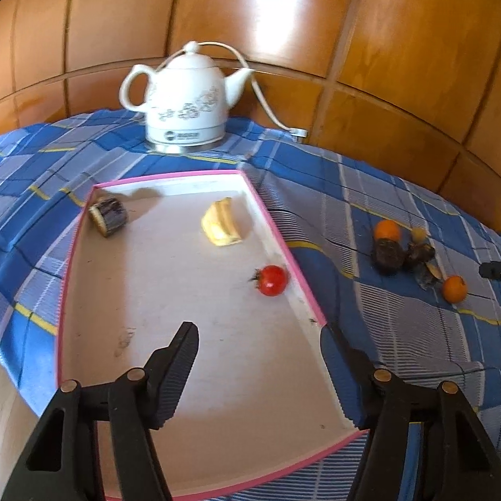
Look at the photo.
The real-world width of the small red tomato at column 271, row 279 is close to 2.7 cm.
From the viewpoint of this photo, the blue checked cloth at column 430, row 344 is 20.7 cm away.
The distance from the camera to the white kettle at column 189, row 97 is 30.4 cm.
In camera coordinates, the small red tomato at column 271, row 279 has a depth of 19.4 cm.
